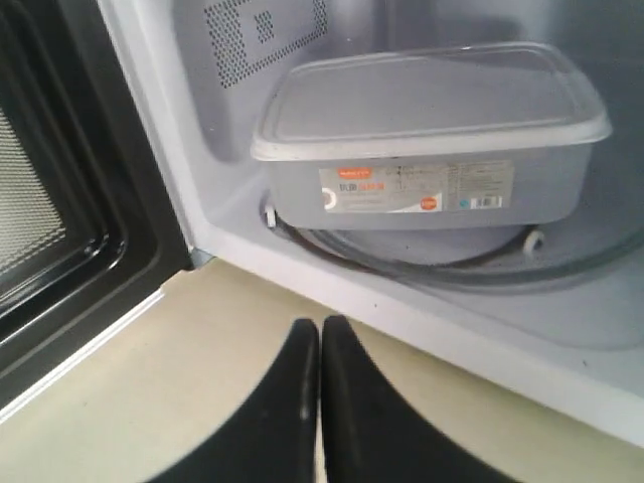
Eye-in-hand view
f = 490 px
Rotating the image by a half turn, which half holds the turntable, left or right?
Left
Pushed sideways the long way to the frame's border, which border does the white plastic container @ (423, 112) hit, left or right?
Left
